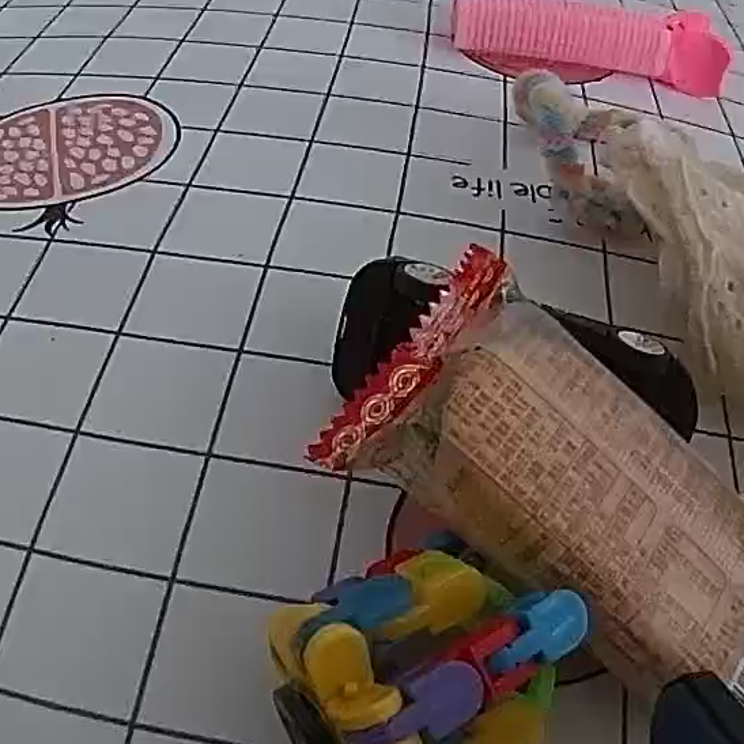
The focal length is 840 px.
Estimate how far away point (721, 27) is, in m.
0.321
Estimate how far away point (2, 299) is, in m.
0.198
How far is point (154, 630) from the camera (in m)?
0.148
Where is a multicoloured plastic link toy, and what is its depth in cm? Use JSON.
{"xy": [415, 691], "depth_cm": 10.6}
